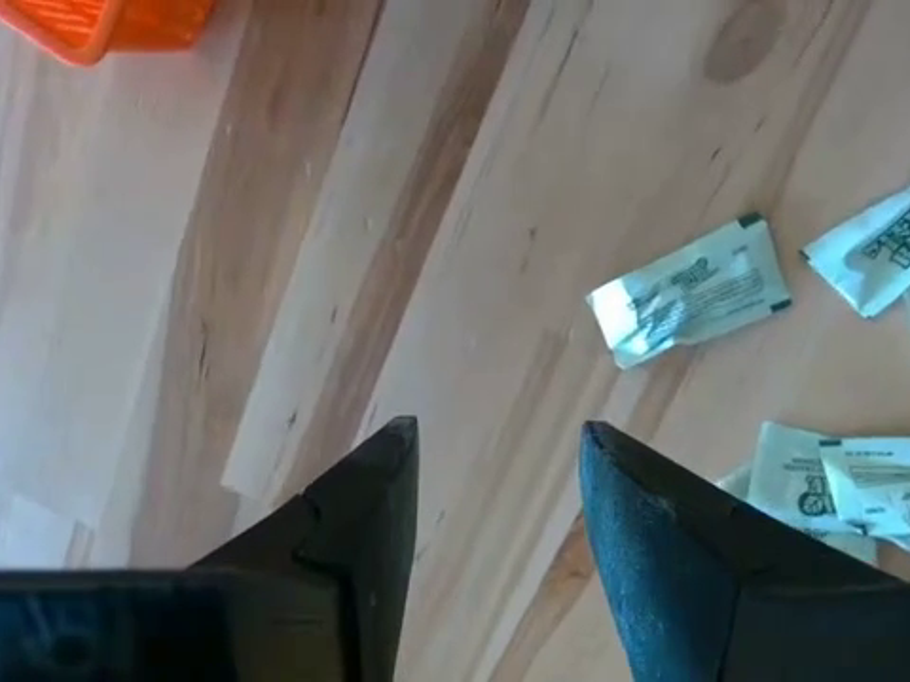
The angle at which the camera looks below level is 76 deg.
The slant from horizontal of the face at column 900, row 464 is 18 deg.
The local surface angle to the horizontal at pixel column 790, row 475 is 15 deg.
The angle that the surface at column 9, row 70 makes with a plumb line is 90 deg.
